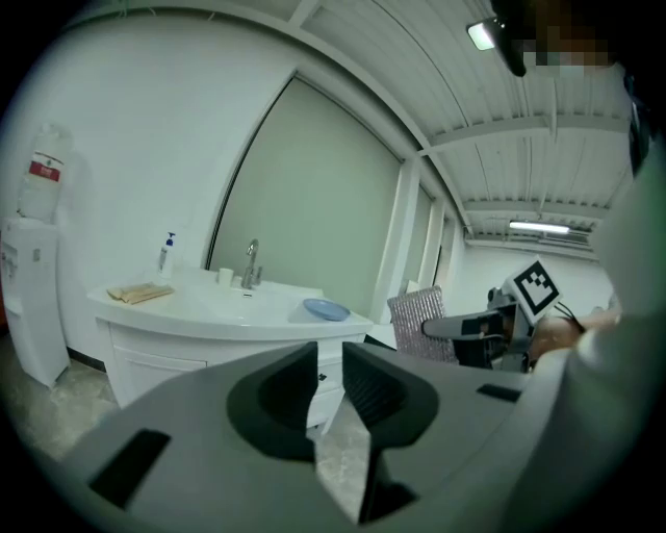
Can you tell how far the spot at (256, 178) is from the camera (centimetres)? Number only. 87.7
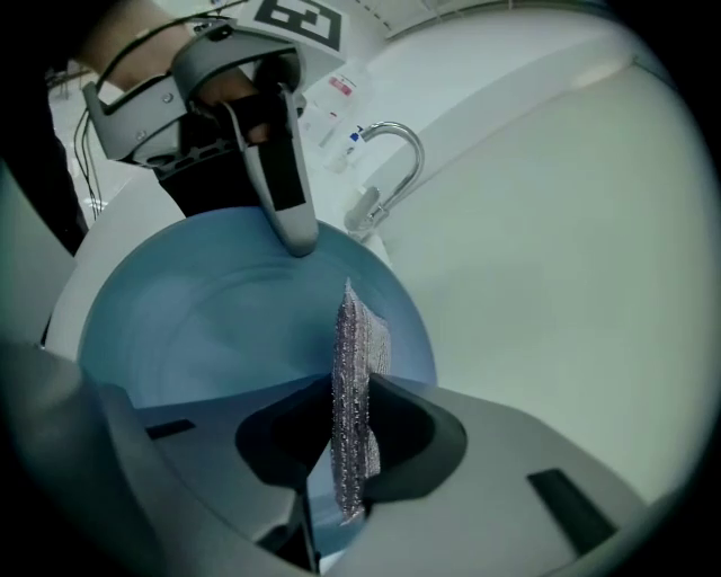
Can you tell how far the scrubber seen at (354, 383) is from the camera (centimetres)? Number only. 9.0
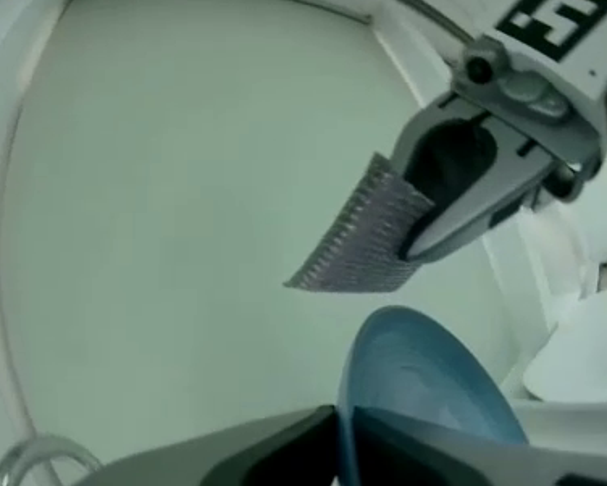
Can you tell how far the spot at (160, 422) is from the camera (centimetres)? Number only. 32.6
